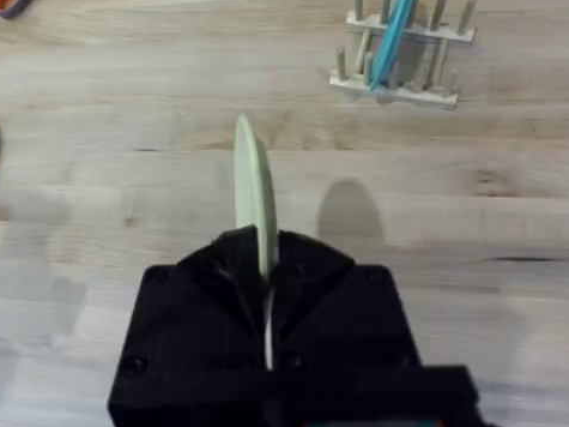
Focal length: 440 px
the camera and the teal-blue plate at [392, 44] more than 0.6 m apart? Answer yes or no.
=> No
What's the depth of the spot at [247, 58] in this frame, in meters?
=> 0.494
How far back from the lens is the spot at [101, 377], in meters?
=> 0.472
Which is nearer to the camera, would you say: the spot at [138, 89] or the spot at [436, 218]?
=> spot at [436, 218]
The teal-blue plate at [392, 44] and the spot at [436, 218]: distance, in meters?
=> 0.172
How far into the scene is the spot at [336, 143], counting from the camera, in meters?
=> 0.462
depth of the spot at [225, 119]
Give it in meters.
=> 0.488
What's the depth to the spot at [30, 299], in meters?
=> 0.500
